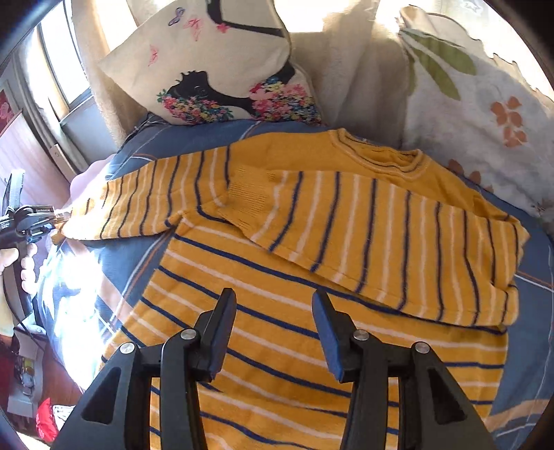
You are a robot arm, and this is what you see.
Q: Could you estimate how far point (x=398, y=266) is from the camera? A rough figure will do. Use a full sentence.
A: Point (x=398, y=266) sits 177 millimeters from the camera.
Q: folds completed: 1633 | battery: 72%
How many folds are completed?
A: 1633 folds have been completed.
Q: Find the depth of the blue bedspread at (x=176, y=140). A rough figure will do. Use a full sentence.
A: The blue bedspread at (x=176, y=140) lies at roughly 334 millimeters from the camera.
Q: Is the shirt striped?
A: Yes, it's striped
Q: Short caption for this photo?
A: Striped shirt being folded on a bed
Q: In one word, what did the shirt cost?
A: Unknown
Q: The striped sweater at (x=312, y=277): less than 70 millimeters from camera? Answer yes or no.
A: No.
